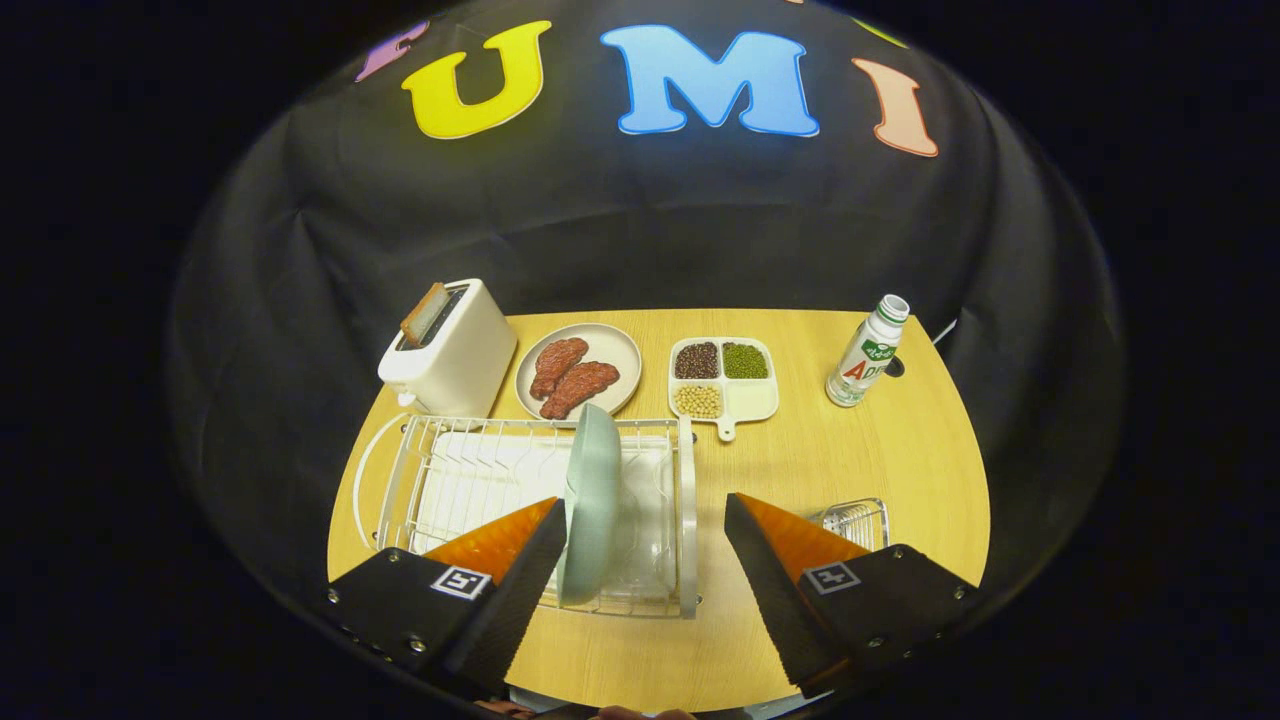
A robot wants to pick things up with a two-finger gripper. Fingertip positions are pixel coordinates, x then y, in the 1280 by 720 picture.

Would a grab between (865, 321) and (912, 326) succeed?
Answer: Yes

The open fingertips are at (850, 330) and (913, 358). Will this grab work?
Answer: No

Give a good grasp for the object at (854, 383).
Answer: [[863, 311], [908, 336]]

